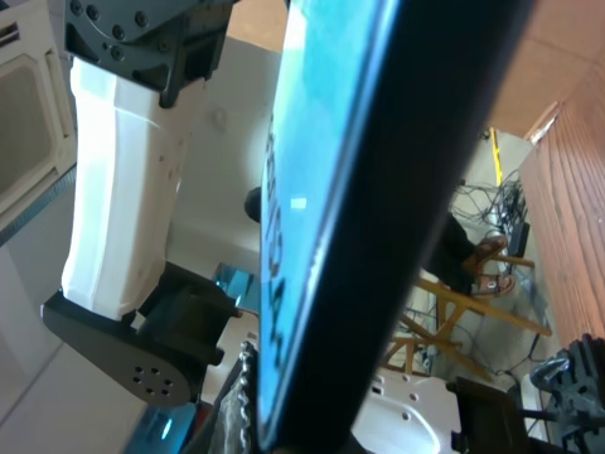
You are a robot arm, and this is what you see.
How far away from the viewer does pixel (125, 149) sit?
I'd estimate 0.226 metres.
Okay, pixel (570, 126) versus pixel (168, 273): which one's closer to the camera?
Pixel (168, 273).
What's the range from the camera to pixel (59, 431)?
3.701 metres.
Less than 0.76 metres from the camera: is that where pixel (579, 165) is?
yes
Depth to pixel (174, 117), please.
About 0.227 metres.
What distance separates pixel (59, 315) from the camera?
That's 0.296 metres.
For the log: distance between pixel (125, 149) and pixel (174, 117)?
Around 0.033 metres.
How far apart, point to point, are pixel (59, 431) and pixel (59, 315)?
They're about 4.395 metres apart.
